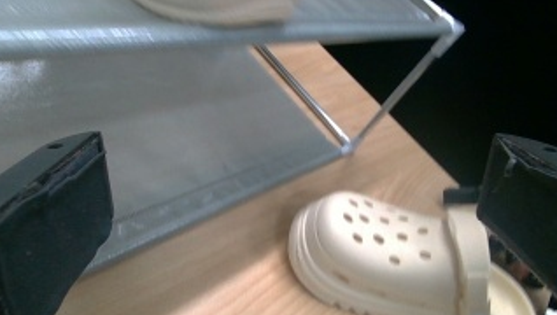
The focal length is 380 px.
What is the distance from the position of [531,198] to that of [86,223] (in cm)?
8.9

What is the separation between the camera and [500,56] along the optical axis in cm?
59.9

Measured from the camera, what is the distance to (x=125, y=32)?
0.536 ft

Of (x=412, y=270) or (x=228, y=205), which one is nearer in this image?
(x=412, y=270)

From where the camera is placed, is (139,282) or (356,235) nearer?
(139,282)

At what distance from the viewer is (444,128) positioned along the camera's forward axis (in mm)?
676

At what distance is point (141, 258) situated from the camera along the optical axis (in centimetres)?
28.6

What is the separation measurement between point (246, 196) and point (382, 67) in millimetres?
410

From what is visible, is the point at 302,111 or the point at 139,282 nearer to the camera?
the point at 139,282

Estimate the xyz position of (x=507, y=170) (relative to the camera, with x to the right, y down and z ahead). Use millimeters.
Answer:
(47, 3, 79)

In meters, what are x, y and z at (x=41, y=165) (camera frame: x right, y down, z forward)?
(-0.044, 0.001, 0.069)

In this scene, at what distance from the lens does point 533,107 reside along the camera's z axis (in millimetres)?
581

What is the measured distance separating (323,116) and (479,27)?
1.053 feet

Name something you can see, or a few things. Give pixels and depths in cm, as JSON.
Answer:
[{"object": "table", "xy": [232, 277], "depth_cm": 31.3}]

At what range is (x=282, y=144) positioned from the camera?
44.7cm

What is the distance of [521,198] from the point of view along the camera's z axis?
0.08 m

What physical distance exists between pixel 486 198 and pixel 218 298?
0.25 metres

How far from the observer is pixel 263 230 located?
14.11 inches
